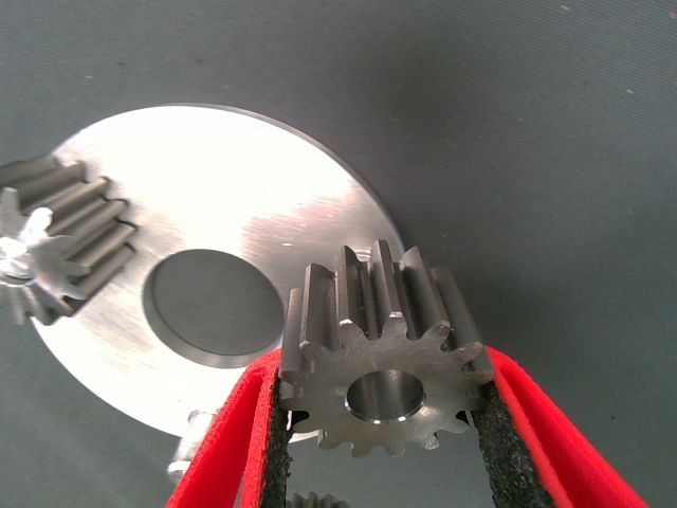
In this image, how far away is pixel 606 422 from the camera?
168 mm

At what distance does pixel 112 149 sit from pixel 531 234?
0.130m

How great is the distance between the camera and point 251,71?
4.42 inches

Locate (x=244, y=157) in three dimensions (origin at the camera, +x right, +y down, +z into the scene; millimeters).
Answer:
(-28, -30, 117)

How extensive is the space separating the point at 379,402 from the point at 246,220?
0.068 m

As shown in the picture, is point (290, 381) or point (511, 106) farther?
point (511, 106)

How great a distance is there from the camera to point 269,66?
0.366 feet

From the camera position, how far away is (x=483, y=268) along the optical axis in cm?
13.7

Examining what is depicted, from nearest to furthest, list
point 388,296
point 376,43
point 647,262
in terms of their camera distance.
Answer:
point 388,296, point 376,43, point 647,262

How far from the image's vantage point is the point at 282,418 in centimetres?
8.2

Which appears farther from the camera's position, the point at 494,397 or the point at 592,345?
the point at 592,345

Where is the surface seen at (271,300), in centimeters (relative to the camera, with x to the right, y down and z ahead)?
(-2.5, 1.4, 14.7)

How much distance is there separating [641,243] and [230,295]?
140 millimetres

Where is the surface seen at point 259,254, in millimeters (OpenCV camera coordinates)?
(-26, -2, 132)

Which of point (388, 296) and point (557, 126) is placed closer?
point (388, 296)

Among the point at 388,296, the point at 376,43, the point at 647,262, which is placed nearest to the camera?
the point at 388,296

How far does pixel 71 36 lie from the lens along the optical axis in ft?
0.365

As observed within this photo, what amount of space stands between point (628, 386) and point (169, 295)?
7.08 inches

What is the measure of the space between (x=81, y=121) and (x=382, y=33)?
92 millimetres

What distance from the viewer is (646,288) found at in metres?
0.138

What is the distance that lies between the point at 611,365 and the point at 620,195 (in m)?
0.070

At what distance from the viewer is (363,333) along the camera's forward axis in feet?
0.240

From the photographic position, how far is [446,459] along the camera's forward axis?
0.182 meters
